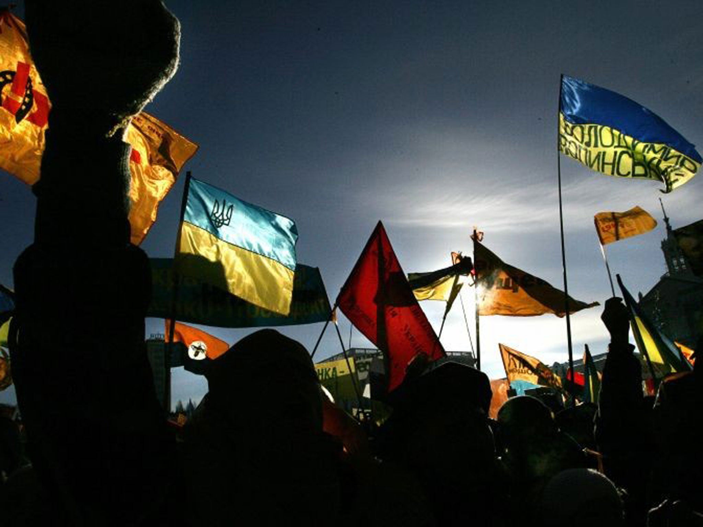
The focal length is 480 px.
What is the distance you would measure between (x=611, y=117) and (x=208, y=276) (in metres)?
6.36

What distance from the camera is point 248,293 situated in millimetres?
6289

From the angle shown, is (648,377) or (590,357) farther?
(648,377)

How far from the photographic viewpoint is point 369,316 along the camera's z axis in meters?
6.10

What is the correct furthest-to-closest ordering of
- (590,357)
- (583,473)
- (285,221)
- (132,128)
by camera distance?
1. (590,357)
2. (285,221)
3. (132,128)
4. (583,473)

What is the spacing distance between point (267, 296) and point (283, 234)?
114 centimetres

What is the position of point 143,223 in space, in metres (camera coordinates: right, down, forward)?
(-2.34, -0.45, 5.41)

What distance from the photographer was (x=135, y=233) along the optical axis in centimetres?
532

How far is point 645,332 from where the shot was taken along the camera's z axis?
7.67 m

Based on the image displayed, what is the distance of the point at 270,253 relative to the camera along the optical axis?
22.4ft

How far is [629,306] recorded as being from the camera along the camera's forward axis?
7055 mm

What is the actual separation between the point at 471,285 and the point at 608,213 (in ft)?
9.43

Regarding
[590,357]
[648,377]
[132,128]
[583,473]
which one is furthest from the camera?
[648,377]

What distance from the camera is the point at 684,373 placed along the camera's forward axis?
2.59 metres

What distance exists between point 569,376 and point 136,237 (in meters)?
9.10

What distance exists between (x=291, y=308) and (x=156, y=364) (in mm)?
13482

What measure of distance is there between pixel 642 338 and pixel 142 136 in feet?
25.5

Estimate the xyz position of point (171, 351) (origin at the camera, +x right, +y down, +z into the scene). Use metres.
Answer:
(-1.49, 0.73, 3.99)

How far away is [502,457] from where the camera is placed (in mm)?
3877

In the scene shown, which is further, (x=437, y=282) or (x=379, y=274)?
(x=437, y=282)

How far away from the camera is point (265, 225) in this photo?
22.9ft

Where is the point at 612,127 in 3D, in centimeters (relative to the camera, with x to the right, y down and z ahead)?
(395, -206, 728)

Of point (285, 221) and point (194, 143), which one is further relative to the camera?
point (285, 221)
